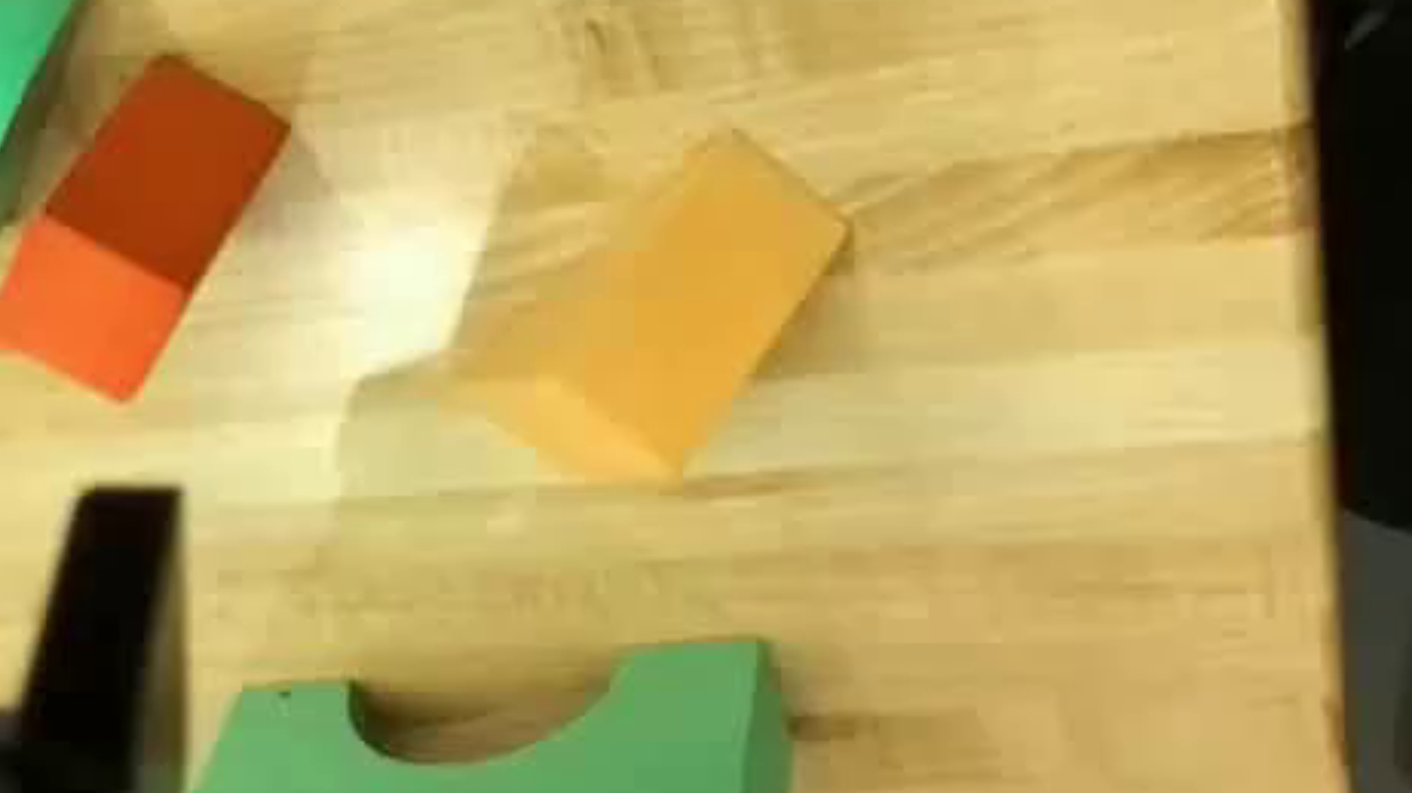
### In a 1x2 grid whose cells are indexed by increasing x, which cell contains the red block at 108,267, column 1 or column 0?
Column 0

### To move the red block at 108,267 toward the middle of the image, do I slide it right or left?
Right

